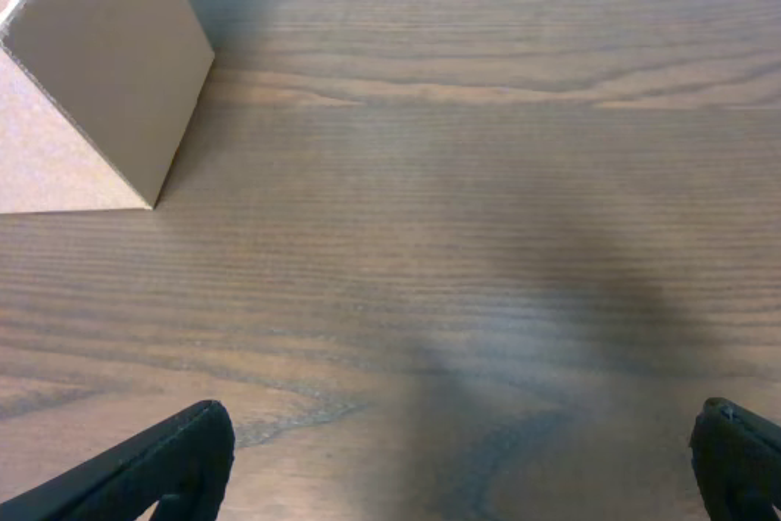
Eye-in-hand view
fingertip distance (the box at column 93, row 102) (centimetres): 22.4
